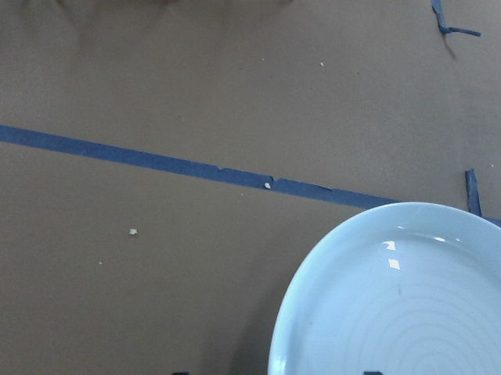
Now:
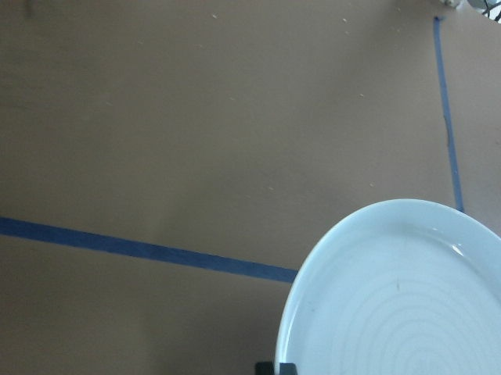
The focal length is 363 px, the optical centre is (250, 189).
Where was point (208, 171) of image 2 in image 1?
out of view
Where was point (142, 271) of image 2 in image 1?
out of view
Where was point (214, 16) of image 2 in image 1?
out of view
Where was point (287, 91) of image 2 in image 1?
out of view
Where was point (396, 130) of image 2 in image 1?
out of view
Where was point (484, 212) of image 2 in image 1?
out of view
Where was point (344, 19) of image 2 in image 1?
out of view
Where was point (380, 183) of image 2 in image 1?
out of view
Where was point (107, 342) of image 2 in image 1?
out of view
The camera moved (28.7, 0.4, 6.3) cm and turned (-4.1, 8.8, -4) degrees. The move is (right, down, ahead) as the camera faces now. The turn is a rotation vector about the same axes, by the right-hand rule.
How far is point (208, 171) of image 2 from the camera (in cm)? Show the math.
Match in image 1: out of view, so can't triangulate
Estimated depth ≈ 26.2 cm
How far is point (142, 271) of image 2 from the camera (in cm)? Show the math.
Match in image 1: out of view, so can't triangulate
Estimated depth ≈ 22.2 cm
